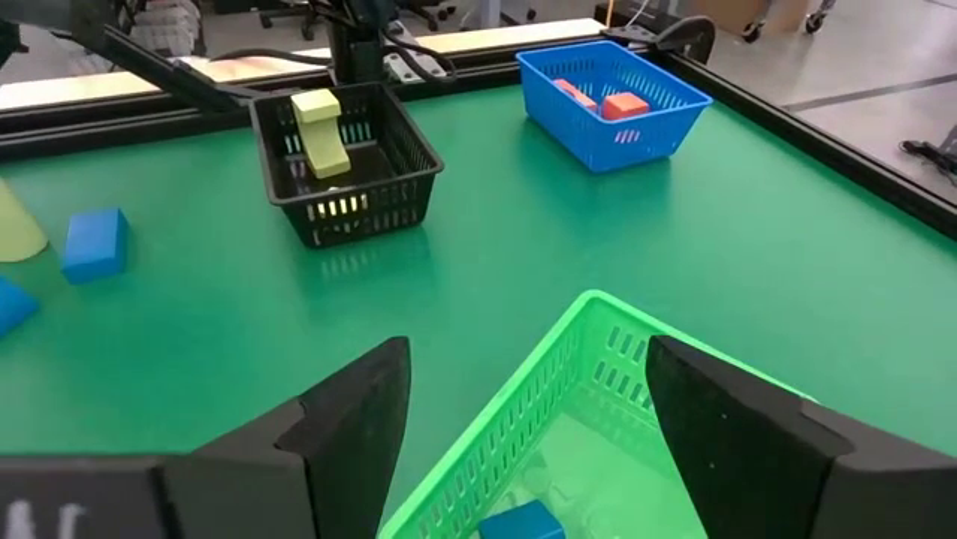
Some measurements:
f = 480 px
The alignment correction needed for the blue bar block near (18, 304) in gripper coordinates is 27.8cm left and 5.9cm down.
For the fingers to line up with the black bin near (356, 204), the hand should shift 9.0cm left.
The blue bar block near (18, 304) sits 32.4cm from the gripper's fingertips.
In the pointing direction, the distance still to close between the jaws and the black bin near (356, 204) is 20.7cm.
